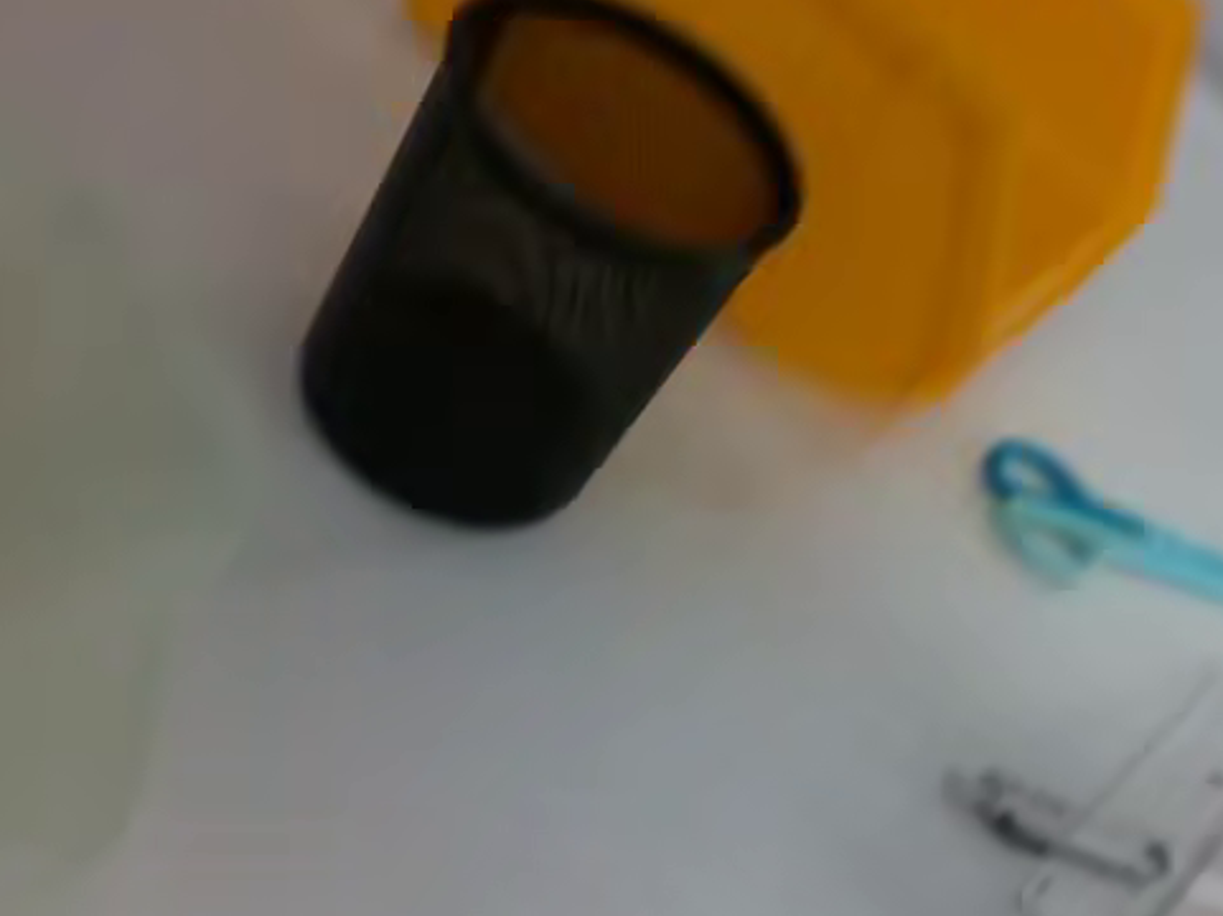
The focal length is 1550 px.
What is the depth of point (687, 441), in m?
0.427
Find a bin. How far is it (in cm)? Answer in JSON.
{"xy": [921, 87], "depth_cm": 38.4}
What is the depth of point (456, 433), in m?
0.352
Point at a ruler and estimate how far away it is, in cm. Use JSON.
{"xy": [1165, 810], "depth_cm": 41.4}
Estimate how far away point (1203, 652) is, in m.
0.475
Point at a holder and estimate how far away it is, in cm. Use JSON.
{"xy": [540, 263], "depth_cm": 31.4}
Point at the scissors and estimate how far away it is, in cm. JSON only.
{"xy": [1137, 548], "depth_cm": 47.7}
